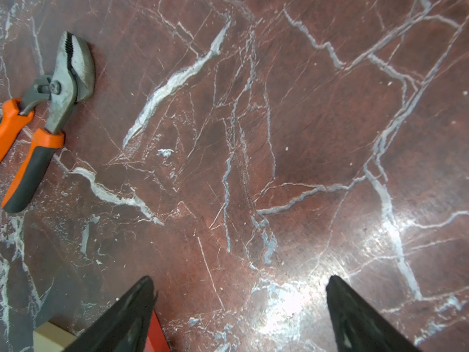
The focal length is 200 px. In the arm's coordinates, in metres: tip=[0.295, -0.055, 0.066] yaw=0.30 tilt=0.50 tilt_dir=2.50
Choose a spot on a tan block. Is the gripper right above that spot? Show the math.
Tan block: pixel (53, 336)
Spot straight below the gripper: (263, 240)
Gap right in the picture ~ -0.237 m
Gap up in the picture ~ -0.132 m
Picture right, in the arm's axes = (cos(yaw), sin(yaw)) = (cos(0.30), sin(0.30)) = (0.955, 0.296)
Picture up, in the arm's axes = (-sin(yaw), cos(yaw)) = (-0.296, 0.955)
Move = gap right * picture right + gap up * picture up = -0.237 * (0.955, 0.296) + (-0.132) * (-0.296, 0.955) = (-0.187, -0.196) m
Target = tip + move = (0.295, -0.055) + (-0.187, -0.196) = (0.108, -0.251) m
Distance to move = sqrt((-0.187)**2 + (-0.196)**2) = 0.271 m
Lined up (within 0.02 m)? 0.271 >= 0.02, so no
